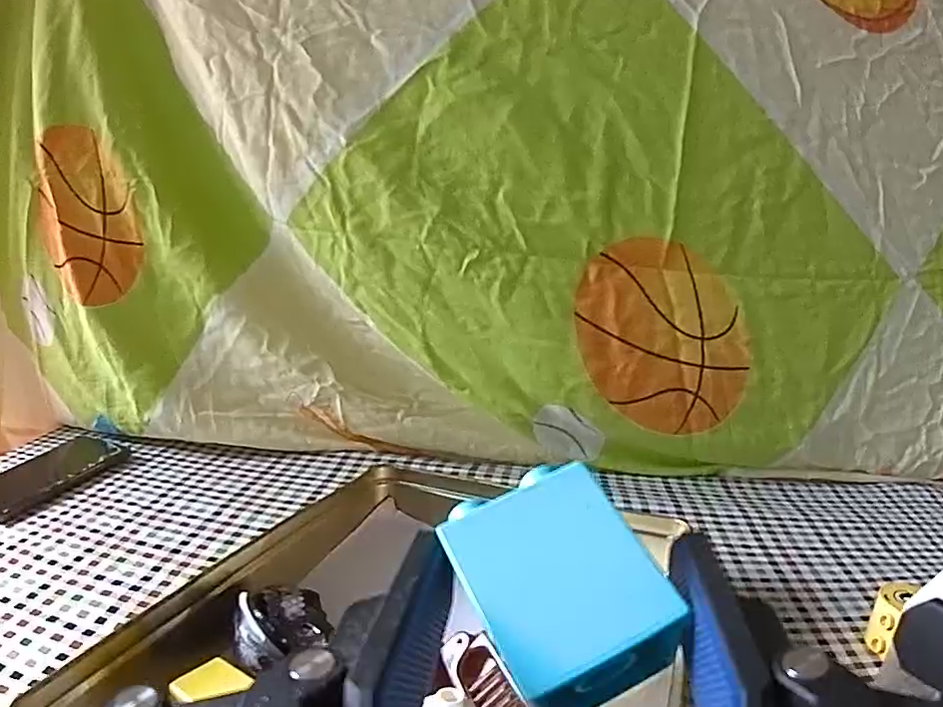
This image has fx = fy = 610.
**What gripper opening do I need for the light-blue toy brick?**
Approx. 3.1 centimetres

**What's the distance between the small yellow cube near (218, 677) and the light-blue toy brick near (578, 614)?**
Approx. 16.6 centimetres

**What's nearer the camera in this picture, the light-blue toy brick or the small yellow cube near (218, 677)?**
The light-blue toy brick

